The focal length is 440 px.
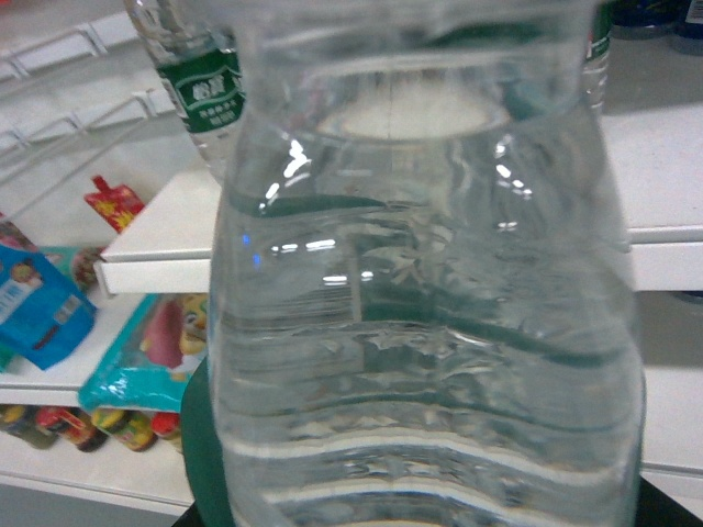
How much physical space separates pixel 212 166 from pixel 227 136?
0.039 m

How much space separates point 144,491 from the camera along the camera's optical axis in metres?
0.826

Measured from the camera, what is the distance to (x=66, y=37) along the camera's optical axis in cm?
58.2

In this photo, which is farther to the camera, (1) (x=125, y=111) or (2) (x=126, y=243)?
(1) (x=125, y=111)

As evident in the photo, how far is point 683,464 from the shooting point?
0.418 meters

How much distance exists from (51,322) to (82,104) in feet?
1.121

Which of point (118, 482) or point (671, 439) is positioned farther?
point (118, 482)

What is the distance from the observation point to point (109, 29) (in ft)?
1.857

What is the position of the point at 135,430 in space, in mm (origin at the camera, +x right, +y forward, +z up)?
(-442, 856, -310)

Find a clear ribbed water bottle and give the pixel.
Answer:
(428,318)

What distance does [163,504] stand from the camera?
31.45 inches

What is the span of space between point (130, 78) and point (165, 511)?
739mm

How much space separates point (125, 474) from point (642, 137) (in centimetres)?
100.1

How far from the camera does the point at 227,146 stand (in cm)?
36.4

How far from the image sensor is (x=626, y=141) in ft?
0.981

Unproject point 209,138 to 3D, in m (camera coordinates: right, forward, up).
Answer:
(-0.125, 0.361, 0.112)

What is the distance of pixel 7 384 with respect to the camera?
674 millimetres

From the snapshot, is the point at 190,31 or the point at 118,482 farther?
the point at 118,482
